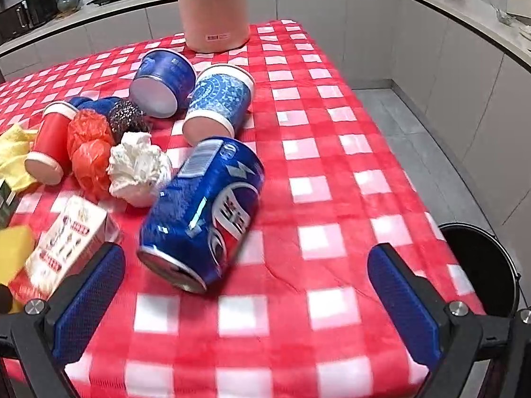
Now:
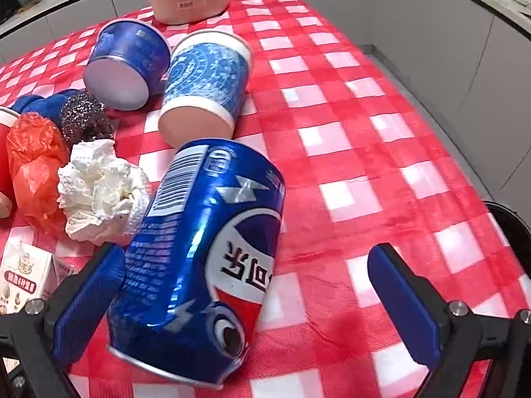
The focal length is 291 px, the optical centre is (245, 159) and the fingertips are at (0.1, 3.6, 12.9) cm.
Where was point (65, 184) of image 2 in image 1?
[116, 157]
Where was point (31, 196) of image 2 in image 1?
[89, 163]
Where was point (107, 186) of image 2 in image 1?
[144, 161]
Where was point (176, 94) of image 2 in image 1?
[196, 108]
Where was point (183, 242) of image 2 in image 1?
[201, 190]
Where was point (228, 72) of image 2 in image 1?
[234, 96]
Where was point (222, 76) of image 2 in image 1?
[229, 99]
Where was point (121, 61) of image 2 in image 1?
[158, 81]
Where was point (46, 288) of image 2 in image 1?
[96, 234]
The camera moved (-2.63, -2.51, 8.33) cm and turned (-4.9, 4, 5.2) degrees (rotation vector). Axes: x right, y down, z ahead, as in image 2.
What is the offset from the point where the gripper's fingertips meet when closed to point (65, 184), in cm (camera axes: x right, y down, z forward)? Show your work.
In image 1: (116, 157)
Lens distortion: too large to triangulate
Depth by eye: about 14.2 cm
Right of the camera: about -10.2 cm
Down from the camera: about 1.4 cm
Offset = (right, down, depth) - fingertips = (-10.2, 1.4, 14.2) - (0.1, 3.6, 12.9) = (-10.3, -2.2, 1.3) cm
Between the fingers? no
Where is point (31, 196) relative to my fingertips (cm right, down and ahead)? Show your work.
In image 1: (89, 163)
Lens distortion: too large to triangulate
Depth by eye: about 14.1 cm
Right of the camera: about -13.0 cm
Down from the camera: about 2.2 cm
Offset = (right, down, depth) - fingertips = (-13.0, 2.2, 14.1) - (0.1, 3.6, 12.9) = (-13.1, -1.4, 1.2) cm
Between the fingers? no
